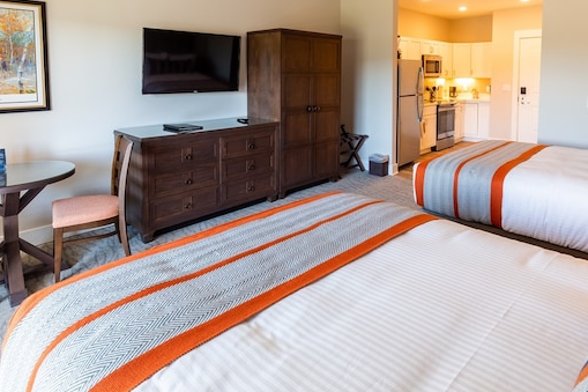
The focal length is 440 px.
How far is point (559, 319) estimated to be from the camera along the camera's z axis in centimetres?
122

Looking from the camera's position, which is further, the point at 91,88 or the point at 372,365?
the point at 91,88

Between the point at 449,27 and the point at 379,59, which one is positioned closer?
the point at 379,59

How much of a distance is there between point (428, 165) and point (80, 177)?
3065mm

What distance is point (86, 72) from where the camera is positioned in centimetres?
394

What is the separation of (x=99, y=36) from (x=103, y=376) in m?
3.70

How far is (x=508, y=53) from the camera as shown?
806 centimetres

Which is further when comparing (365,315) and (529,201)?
(529,201)

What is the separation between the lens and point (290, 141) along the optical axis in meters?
5.17

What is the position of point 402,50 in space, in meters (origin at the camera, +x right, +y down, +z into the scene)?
(1.77, -2.37, 7.32)

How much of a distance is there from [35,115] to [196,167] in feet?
4.47

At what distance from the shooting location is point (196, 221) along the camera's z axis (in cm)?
442

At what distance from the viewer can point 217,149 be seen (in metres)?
4.36

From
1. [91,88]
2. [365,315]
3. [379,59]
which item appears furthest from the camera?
[379,59]

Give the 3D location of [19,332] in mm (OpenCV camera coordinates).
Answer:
(-792, 394, 1279)

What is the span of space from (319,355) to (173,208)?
325cm

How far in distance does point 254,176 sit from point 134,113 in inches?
52.6

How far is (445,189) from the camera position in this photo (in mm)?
3518

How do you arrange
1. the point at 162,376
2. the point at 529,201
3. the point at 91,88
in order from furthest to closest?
the point at 91,88 > the point at 529,201 > the point at 162,376

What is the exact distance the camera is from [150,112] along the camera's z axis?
14.6 feet

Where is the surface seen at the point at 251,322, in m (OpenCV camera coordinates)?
(-0.12, 0.35, 1.23)

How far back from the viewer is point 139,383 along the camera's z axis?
98 cm

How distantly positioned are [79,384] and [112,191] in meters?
3.15
